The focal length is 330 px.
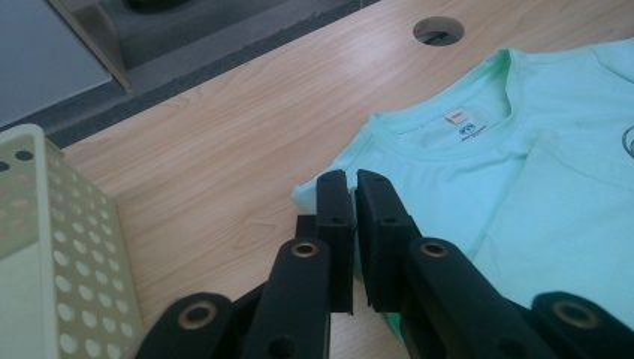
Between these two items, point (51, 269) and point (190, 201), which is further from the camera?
point (190, 201)

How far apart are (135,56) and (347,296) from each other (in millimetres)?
1638

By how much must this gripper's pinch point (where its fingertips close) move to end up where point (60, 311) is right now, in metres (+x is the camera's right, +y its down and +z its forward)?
(-0.122, 0.051, 0.028)

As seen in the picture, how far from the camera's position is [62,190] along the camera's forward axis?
19.3cm

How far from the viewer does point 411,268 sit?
69mm

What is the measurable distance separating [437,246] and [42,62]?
4.799 feet

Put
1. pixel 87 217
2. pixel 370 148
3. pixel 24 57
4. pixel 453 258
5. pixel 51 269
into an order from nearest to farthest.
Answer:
1. pixel 453 258
2. pixel 51 269
3. pixel 87 217
4. pixel 370 148
5. pixel 24 57

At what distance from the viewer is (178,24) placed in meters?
1.483

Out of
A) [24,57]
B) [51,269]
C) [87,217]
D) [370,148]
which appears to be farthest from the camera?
[24,57]

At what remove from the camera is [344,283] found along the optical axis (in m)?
0.080

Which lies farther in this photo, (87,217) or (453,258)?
(87,217)

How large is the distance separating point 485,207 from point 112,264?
9.83 inches

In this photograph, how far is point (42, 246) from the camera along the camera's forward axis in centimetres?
15.2

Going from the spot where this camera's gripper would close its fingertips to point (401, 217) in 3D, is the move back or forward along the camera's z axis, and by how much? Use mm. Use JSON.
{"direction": "back", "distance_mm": 33}

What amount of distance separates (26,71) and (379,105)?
135.9 cm

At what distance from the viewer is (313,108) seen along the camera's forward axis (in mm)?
291

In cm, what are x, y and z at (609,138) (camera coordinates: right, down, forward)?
(21.1, -3.0, 23.3)

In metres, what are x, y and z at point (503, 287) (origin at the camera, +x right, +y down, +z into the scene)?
(0.109, 0.064, 0.190)

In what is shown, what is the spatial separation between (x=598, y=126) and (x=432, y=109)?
0.119 meters

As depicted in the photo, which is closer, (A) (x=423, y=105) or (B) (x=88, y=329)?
(B) (x=88, y=329)

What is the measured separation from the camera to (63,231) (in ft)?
0.569

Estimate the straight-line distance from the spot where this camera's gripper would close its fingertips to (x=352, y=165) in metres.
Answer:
0.139

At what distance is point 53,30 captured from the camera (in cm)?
103.4

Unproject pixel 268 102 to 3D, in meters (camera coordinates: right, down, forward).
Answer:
(-0.046, -0.072, 0.303)

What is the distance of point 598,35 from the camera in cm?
29.1

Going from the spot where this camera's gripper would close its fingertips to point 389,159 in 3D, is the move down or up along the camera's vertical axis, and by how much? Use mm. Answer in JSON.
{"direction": "up", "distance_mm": 23}

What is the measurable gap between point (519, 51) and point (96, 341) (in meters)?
0.361
